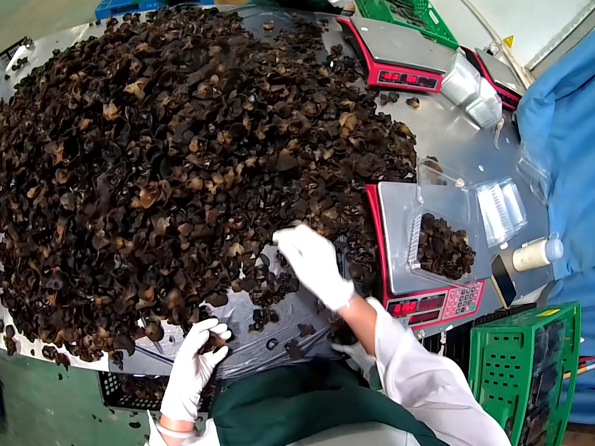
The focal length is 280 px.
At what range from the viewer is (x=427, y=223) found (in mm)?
497

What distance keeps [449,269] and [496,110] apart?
0.809 meters

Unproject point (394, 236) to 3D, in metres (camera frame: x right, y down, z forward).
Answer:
(0.184, 0.026, 0.507)

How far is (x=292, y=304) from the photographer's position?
0.535 metres

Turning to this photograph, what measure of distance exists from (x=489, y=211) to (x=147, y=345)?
3.000 feet

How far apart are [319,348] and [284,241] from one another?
0.244 m

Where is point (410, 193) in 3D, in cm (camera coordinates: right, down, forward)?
(23.2, -6.0, 53.7)

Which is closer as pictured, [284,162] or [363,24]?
[284,162]

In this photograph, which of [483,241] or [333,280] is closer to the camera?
[333,280]

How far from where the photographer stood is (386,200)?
1.718ft

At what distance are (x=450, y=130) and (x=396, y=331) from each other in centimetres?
73.4

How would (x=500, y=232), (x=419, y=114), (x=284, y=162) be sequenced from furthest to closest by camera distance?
(x=419, y=114) → (x=500, y=232) → (x=284, y=162)

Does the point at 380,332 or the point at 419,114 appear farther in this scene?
the point at 419,114

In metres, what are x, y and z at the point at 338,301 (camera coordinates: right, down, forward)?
(0.063, 0.119, 0.410)

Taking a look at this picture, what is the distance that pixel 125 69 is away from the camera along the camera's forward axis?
37.8 centimetres

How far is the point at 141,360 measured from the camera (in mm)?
444

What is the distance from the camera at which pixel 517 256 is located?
2.297 ft

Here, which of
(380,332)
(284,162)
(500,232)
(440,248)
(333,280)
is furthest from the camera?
(500,232)

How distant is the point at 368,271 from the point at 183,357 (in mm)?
402

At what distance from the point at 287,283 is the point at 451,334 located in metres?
0.570

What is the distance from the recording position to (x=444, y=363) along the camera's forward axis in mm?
318

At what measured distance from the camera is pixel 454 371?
308 mm

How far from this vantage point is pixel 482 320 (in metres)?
0.633
